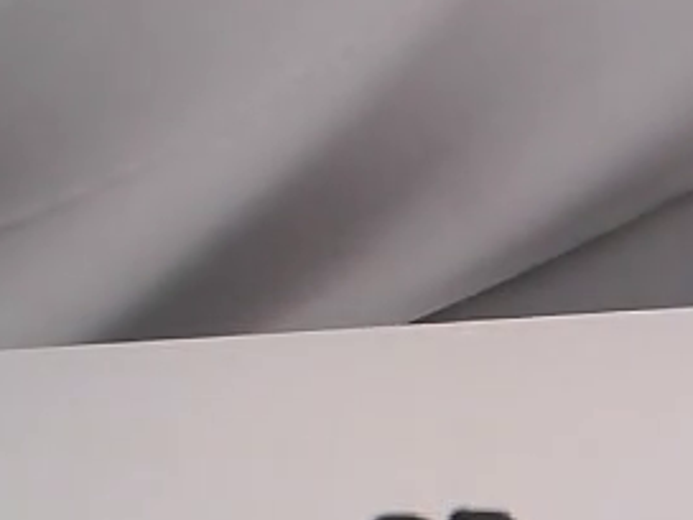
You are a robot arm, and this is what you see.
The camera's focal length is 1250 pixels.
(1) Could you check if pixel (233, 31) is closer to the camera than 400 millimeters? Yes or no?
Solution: no
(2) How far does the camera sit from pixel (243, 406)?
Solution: about 592 millimeters
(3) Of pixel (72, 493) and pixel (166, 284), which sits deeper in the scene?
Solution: pixel (166, 284)
